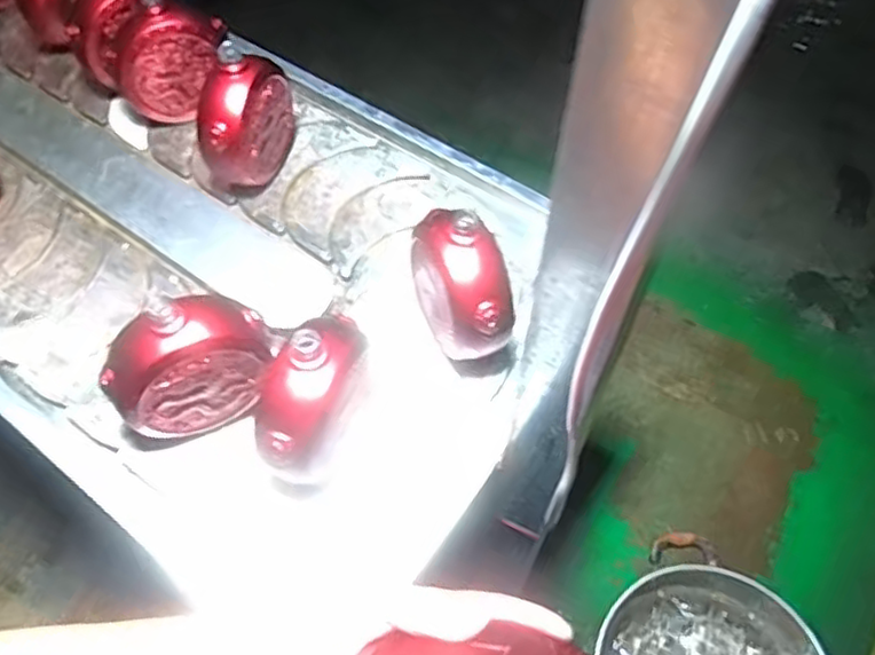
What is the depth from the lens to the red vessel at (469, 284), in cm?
69.9
